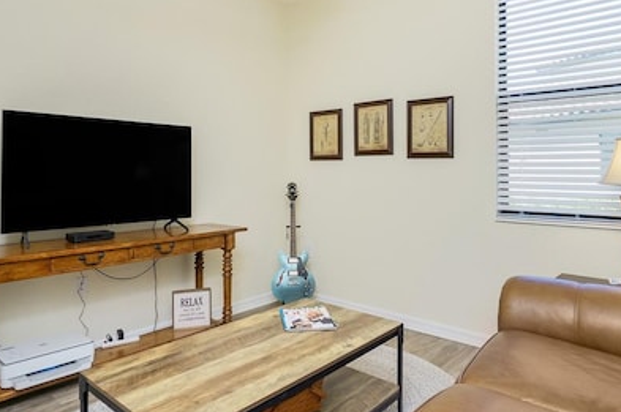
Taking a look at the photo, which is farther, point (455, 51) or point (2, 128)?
point (455, 51)

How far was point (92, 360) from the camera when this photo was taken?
2.61 meters

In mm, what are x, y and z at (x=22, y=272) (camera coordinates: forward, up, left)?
(2216, -317, 1409)

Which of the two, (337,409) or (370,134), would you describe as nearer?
(337,409)

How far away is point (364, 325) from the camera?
215 cm

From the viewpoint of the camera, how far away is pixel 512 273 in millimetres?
2912

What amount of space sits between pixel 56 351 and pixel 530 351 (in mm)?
2311

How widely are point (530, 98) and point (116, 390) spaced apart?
8.96 feet

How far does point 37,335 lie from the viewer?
8.84 ft

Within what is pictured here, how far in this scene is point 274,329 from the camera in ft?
6.84

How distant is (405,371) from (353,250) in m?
1.25

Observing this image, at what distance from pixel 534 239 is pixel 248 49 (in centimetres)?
267

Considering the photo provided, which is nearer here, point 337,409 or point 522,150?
point 337,409

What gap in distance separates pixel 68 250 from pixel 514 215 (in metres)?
2.64

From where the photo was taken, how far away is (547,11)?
270cm

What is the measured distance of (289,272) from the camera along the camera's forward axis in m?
3.82

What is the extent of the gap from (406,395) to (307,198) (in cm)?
203

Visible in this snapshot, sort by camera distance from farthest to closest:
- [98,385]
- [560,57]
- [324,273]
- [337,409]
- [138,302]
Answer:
[324,273], [138,302], [560,57], [337,409], [98,385]

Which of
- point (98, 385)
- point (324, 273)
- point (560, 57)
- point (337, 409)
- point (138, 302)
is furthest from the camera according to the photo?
point (324, 273)

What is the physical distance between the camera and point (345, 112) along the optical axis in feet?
12.2

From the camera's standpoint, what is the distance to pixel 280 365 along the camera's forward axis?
5.65 feet

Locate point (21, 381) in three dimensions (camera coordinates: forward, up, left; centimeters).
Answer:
(231, -87, 145)

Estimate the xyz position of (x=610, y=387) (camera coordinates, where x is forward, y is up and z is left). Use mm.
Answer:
(1552, -599, -1001)
